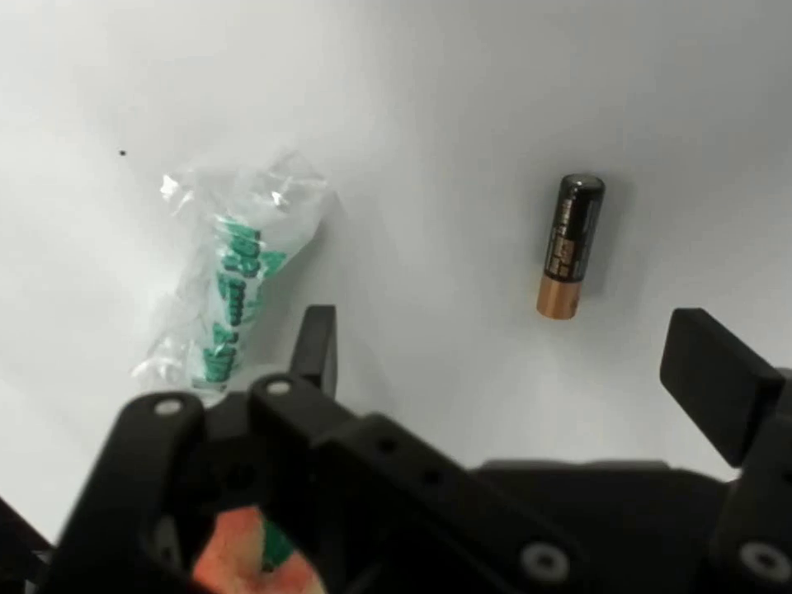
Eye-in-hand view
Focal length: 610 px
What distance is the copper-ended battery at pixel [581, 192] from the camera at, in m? 0.189 m.
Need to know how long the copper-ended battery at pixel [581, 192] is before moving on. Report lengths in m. 0.050 m.
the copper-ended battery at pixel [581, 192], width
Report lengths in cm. 1.4 cm.
